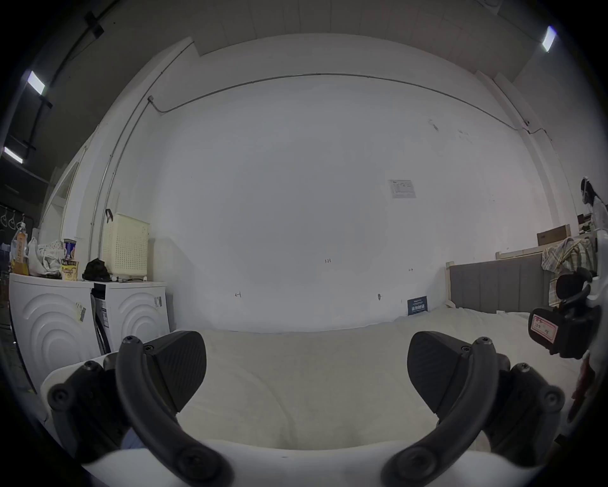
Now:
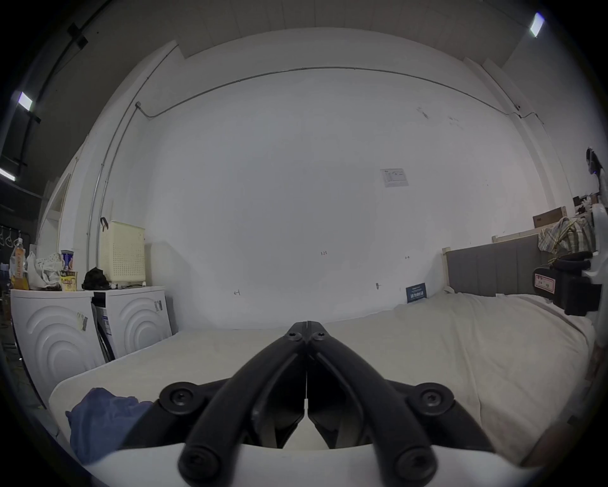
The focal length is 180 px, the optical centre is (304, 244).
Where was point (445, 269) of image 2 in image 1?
[448, 284]
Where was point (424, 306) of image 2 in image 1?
[425, 320]
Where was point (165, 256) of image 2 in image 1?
[168, 252]
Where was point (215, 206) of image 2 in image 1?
[221, 207]
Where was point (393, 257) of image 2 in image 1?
[397, 269]
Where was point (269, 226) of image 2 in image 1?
[274, 230]
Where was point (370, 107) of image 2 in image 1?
[381, 117]
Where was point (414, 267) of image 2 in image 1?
[417, 280]
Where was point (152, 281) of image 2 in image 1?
[154, 276]
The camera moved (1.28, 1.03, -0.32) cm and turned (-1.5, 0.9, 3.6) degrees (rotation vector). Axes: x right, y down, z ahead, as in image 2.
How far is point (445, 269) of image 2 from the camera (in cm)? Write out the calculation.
In image 1: (448, 284)
Lens distortion: too large to triangulate
Depth ≈ 110.8 cm
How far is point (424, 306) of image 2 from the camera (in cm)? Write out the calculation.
In image 1: (425, 320)
Lens distortion: too large to triangulate
Depth ≈ 93.4 cm
